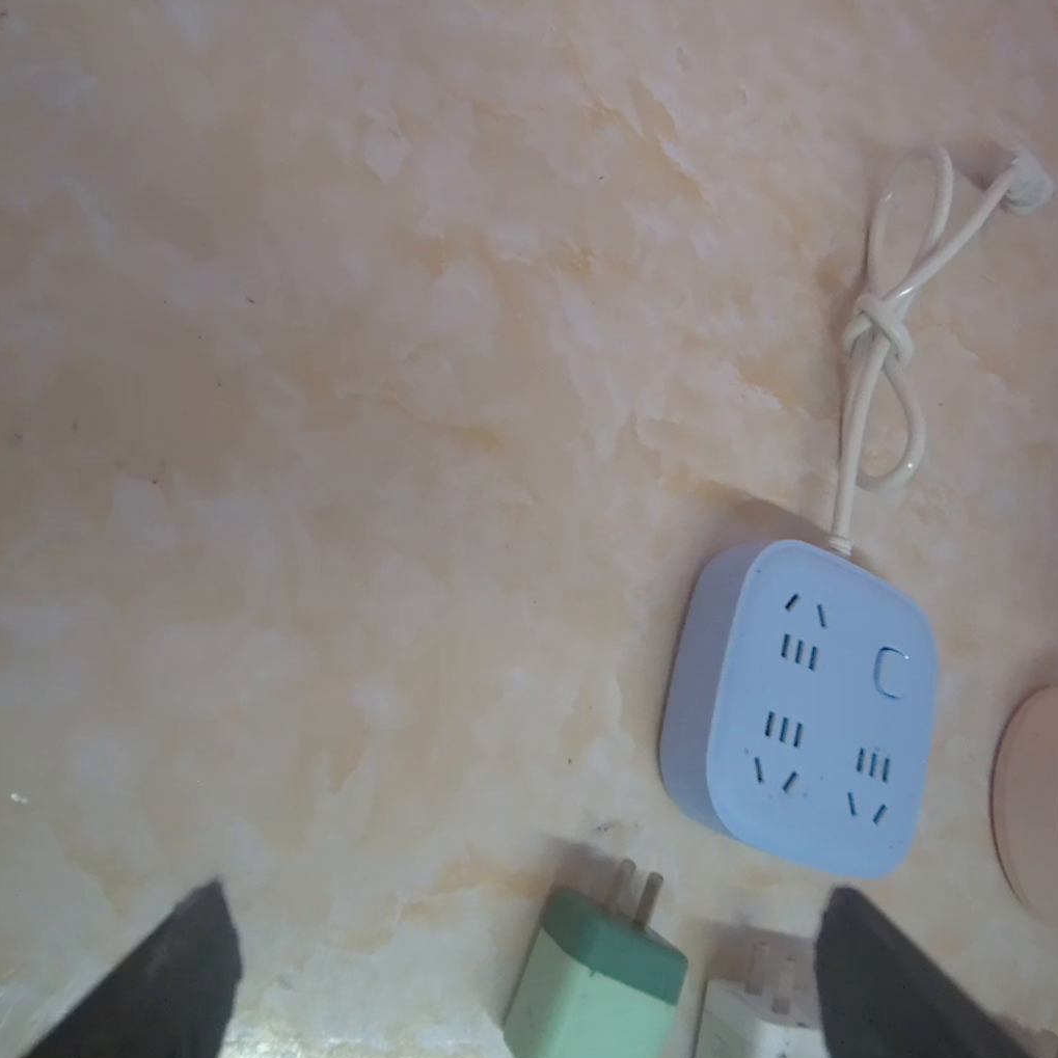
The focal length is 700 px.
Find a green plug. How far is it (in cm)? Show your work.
Position in the image: (591, 1018)
Opposite edges: (530, 955), (676, 1008)
Size in the image = sqrt((676 - 530)^2 + (1008 - 955)^2) = 155 px
True size: about 4.6 cm
Depth = focal length * true size / size in the image = 700 * 4.6 / 155 = 20.8 cm
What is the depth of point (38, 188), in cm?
18.9
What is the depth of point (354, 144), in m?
0.23
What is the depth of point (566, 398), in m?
0.25
